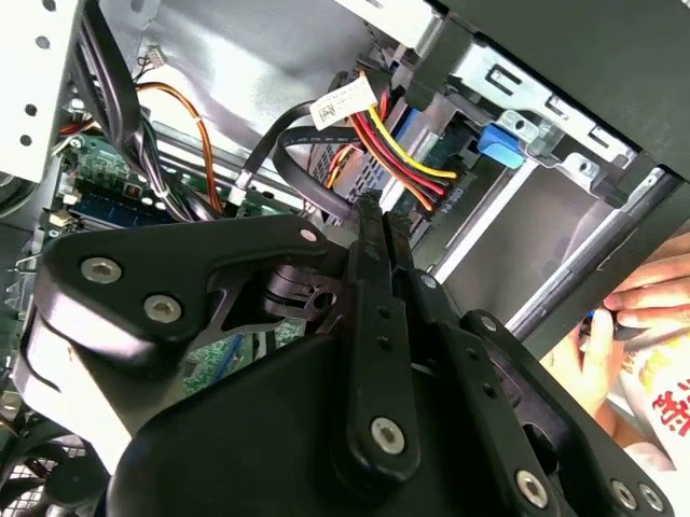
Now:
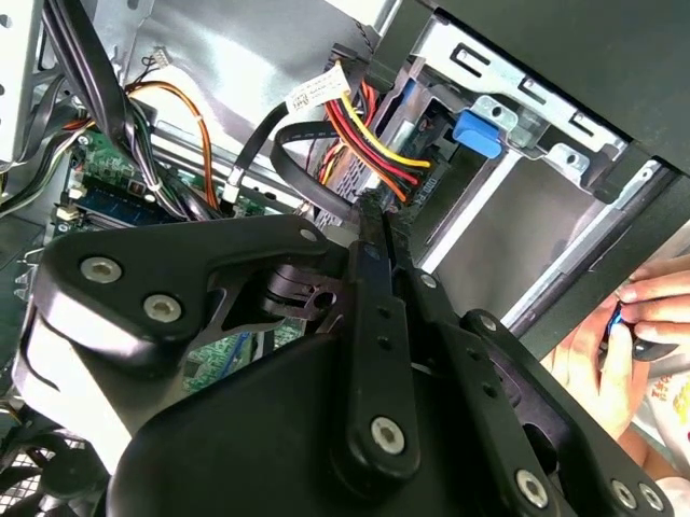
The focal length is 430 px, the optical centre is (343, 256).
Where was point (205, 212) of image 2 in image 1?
[211, 216]
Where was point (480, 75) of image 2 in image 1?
[511, 94]
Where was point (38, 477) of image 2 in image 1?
[40, 488]
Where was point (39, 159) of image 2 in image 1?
hidden
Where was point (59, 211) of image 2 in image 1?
[52, 217]
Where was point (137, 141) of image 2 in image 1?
[145, 148]
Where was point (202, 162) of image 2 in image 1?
[200, 163]
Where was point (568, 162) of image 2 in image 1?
[580, 169]
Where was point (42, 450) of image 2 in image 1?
[41, 460]
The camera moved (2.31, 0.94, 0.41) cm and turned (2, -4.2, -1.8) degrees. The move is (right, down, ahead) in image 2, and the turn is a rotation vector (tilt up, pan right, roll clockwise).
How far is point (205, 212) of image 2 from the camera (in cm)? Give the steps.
Match in image 1: (211, 216)
Lens distortion: small
Without the rotation = (211, 216) rotated by (-2, 4.2, 1.8) degrees = (246, 228)
Parallax in x = 246 - 205 = 41 px
Pixels from centre = 246 - 343 = -97 px
Depth = (focal length · move right - pixels from centre · move ahead) / parallax = (430 · 2.31 - (-97) · 0.41) / 41 = (993.3 - (-39.77)) / 41 = 1033.07 / 41 = 25.2 cm
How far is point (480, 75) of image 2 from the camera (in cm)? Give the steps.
Match in image 1: (511, 94)
Lens distortion: small
Without the rotation = (511, 94) rotated by (-2, 4.2, 1.8) degrees = (551, 112)
Parallax in x = 551 - 480 = 71 px
Pixels from centre = 551 - 343 = 208 px
Depth = (focal length · move right - pixels from centre · move ahead) / parallax = (430 · 2.31 - 208 · 0.41) / 71 = (993.3 - 85.28) / 71 = 908.02 / 71 = 12.8 cm
